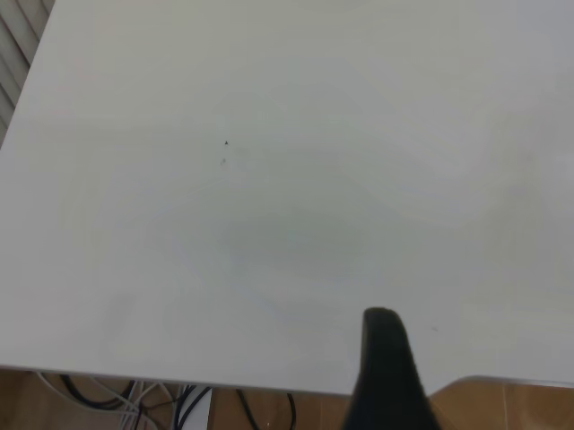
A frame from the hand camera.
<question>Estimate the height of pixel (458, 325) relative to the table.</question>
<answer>It's 0.0 cm up.</answer>
